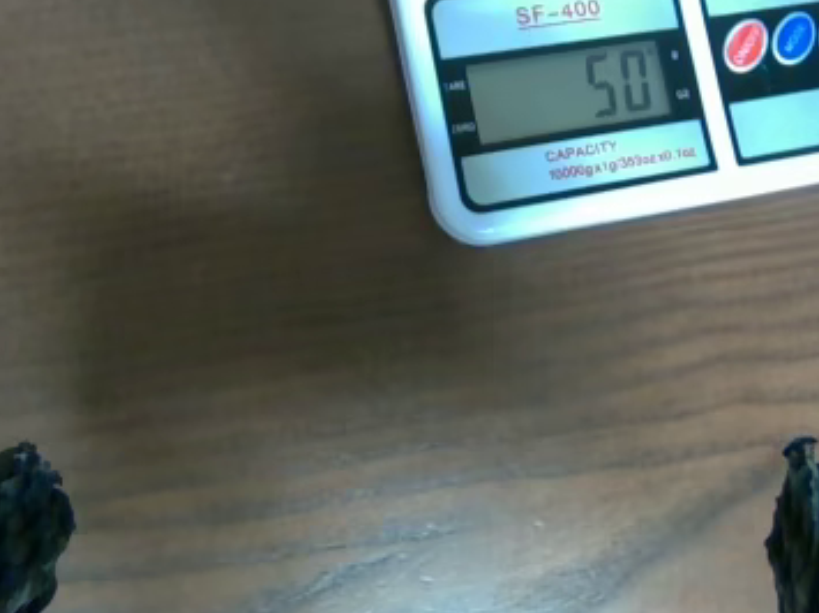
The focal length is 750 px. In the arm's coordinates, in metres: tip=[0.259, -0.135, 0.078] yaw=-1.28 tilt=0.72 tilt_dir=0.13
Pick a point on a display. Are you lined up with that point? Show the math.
Display: pixel (587, 88)
Going straight down, the gripper lands at: (368, 472)
Gap right in the picture ≈ 0.051 m
Gap up in the picture ≈ 0.093 m
Picture right, in the arm's axes = (cos(yaw), sin(yaw)) = (cos(-1.28), sin(-1.28)) = (0.287, -0.958)
Picture up, in the arm's axes = (-sin(yaw), cos(yaw)) = (0.958, 0.287)
Move = gap right × picture right + gap up × picture up = 0.051 × (0.287, -0.958) + 0.093 × (0.958, 0.287) = (0.104, -0.022) m
Goal = tip + move = (0.259, -0.135) + (0.104, -0.022) = (0.363, -0.157) m
Length of the move = √(0.104² + (-0.022)²) = 0.106 m
Lined up (within 0.02 m)? 0.106 ≥ 0.02, so no
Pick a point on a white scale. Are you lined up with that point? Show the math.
White scale: pixel (667, 8)
Going straight down, the gripper lands at: (368, 472)
Gap right in the picture ≈ 0.073 m
Gap up in the picture ≈ 0.117 m
Picture right, in the arm's axes = (cos(yaw), sin(yaw)) = (cos(-1.28), sin(-1.28)) = (0.287, -0.958)
Picture up, in the arm's axes = (-sin(yaw), cos(yaw)) = (0.958, 0.287)
Move = gap right × picture right + gap up × picture up = 0.073 × (0.287, -0.958) + 0.117 × (0.958, 0.287) = (0.133, -0.036) m
Goal = tip + move = (0.259, -0.135) + (0.133, -0.036) = (0.392, -0.171) m
Length of the move = √(0.133² + (-0.036)²) = 0.138 m
Lined up (within 0.02 m)? 0.138 ≥ 0.02, so no
